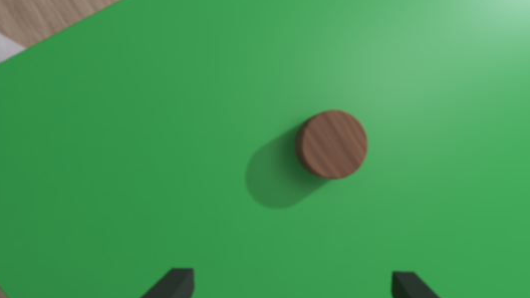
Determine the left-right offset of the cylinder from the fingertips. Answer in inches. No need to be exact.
For the cylinder: 1 in to the right.

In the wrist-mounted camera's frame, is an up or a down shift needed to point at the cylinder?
In the picture, up.

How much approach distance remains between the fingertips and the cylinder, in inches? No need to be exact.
That'd be 6 in.

